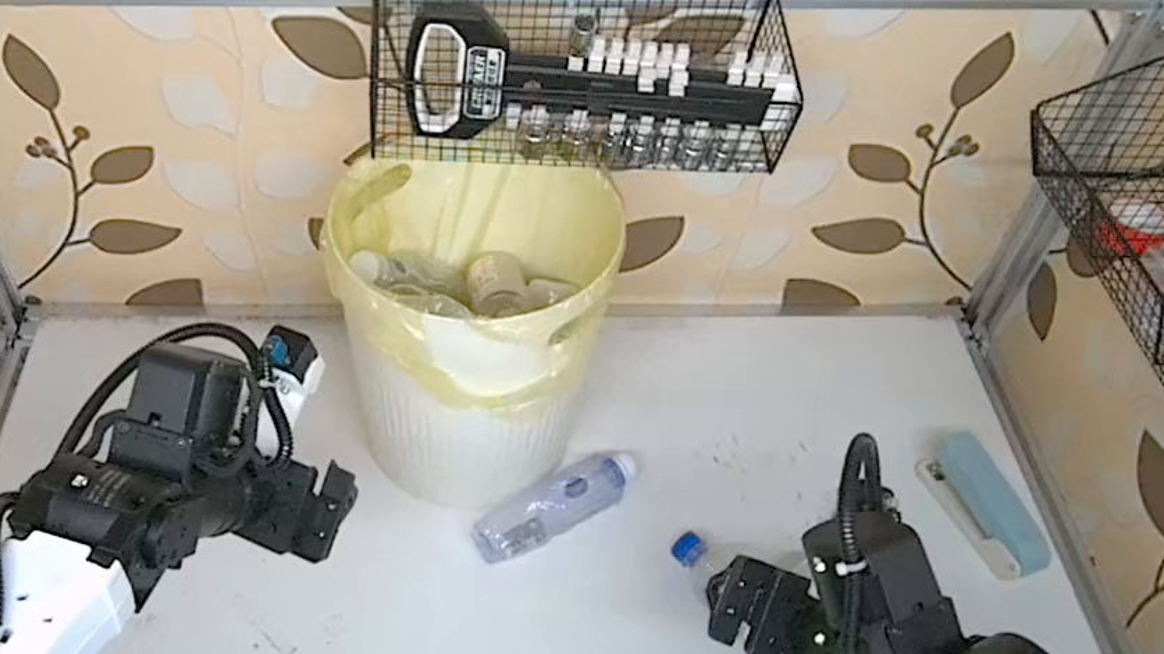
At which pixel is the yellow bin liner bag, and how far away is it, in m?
(484, 285), 0.987 m
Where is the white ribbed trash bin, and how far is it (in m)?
(461, 416), 0.895 m
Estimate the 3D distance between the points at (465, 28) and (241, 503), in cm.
42.4
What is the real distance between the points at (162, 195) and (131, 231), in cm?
7.0
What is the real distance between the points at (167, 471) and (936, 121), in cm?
89.4
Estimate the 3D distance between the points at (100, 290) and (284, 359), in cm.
64.0
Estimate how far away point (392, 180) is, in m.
0.979
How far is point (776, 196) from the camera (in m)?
1.131
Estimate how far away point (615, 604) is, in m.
0.979
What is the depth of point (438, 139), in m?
0.898
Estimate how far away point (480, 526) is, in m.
0.990
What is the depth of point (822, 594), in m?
0.631
